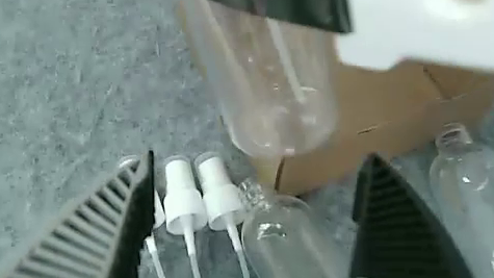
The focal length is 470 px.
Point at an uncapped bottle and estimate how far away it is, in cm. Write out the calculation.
Pixel: (290, 249)
Edges: (254, 273), (325, 237)
Size in the image = sqrt((325 - 254)^2 + (273 - 237)^2) = 80 px
Physical size: about 4.0 cm
Distance from the camera = focal length * physical size / size in the image = 470 * 4.0 / 80 = 23.5 cm
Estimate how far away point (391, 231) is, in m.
0.093
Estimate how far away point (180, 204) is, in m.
0.238
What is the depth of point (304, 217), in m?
0.246
